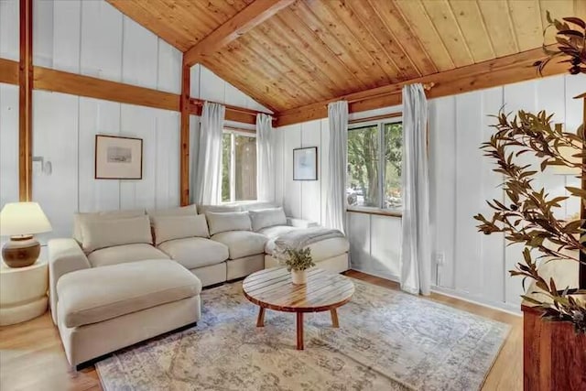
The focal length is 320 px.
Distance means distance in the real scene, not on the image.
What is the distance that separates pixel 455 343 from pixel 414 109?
7.89 feet

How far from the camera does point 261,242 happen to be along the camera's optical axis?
4098mm

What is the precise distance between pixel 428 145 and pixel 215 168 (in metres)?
2.89

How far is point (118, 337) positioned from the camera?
7.39ft

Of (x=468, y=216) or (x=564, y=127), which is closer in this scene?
(x=564, y=127)

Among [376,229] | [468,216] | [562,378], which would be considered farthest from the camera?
[376,229]

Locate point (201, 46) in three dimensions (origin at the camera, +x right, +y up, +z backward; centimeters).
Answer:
(-115, 189, -401)

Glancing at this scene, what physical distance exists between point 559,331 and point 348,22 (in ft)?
9.89

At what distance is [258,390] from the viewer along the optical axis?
75.6 inches

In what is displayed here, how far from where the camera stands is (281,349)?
2367 mm

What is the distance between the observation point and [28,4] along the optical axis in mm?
3262

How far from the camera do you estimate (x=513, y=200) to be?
88cm

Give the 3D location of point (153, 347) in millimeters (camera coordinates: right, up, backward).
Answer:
(-1041, -1133, -2361)

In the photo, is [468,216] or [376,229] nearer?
[468,216]

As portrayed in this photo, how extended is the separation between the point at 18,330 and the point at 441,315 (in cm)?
368

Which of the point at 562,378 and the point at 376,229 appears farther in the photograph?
the point at 376,229

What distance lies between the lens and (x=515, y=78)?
2988 mm

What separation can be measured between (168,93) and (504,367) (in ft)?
15.2

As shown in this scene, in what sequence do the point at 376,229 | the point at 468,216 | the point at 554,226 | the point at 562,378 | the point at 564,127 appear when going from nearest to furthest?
the point at 554,226, the point at 562,378, the point at 564,127, the point at 468,216, the point at 376,229

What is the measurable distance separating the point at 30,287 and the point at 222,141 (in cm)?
283

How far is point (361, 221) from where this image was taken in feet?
14.4

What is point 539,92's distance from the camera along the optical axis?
289 centimetres

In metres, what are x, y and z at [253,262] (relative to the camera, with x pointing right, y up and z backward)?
(-0.51, -0.85, -4.04)
